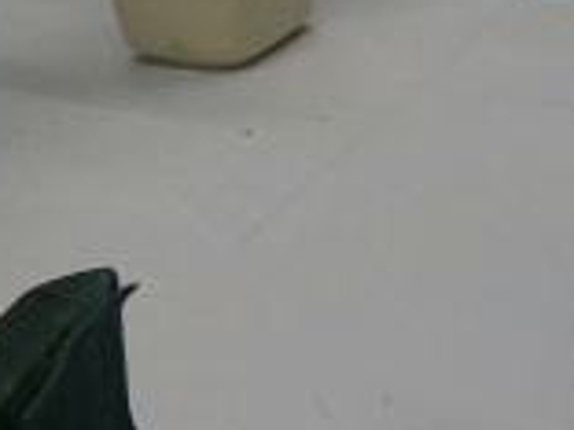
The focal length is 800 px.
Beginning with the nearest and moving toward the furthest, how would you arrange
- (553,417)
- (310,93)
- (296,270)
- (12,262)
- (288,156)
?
(553,417)
(296,270)
(12,262)
(288,156)
(310,93)

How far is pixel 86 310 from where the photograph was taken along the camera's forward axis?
3.50 inches

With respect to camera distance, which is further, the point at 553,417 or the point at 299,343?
the point at 299,343

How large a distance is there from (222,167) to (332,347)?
0.372ft

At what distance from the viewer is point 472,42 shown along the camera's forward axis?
0.38 m

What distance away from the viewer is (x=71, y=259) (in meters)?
0.26

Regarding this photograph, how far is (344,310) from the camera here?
0.22m

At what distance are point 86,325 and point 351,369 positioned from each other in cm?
12.4

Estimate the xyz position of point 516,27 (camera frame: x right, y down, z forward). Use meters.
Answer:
(0.109, -0.088, 0.385)

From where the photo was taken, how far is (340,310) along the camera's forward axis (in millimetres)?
222

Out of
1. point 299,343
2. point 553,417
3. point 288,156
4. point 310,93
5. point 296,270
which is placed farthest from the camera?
point 310,93

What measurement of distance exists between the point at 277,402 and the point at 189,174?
0.423 ft

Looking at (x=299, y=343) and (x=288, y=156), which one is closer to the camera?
(x=299, y=343)

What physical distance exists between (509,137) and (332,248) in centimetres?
9.0

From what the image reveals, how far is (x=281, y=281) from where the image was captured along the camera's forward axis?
238 millimetres

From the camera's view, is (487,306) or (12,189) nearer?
(487,306)

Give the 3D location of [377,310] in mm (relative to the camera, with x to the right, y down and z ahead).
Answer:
(25, 27, 220)

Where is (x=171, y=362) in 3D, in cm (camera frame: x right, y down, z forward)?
(-3.1, 4.0, 21.3)

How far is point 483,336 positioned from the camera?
20.6cm

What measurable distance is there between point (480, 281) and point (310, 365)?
5.7cm

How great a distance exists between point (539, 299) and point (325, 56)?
20.3cm

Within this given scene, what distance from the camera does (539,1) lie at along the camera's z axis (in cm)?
41.3

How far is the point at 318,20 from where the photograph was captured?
1.418 ft
